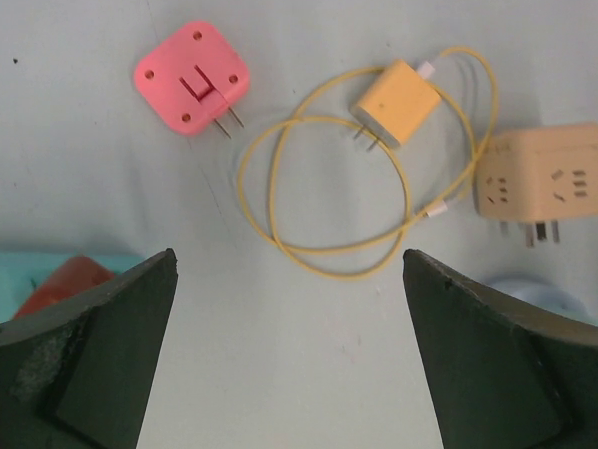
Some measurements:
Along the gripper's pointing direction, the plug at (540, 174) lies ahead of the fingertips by 83 millimetres.
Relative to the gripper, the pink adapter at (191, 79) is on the left.
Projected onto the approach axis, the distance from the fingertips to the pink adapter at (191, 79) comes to 146 millimetres.
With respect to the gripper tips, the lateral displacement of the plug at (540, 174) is 151 millimetres right.
